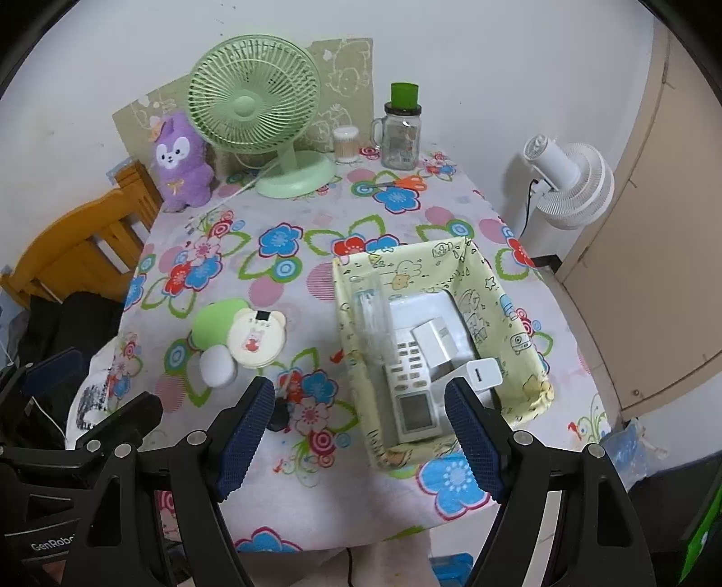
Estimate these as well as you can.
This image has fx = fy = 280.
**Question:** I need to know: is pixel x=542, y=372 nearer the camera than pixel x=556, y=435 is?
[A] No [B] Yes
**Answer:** [B] Yes

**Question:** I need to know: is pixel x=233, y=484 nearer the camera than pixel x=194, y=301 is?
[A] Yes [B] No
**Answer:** [A] Yes

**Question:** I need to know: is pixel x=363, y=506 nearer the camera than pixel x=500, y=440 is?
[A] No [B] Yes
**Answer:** [A] No

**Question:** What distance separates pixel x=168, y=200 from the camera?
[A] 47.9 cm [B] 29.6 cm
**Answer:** [A] 47.9 cm

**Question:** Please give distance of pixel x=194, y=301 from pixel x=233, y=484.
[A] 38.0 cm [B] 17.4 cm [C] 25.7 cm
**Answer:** [A] 38.0 cm

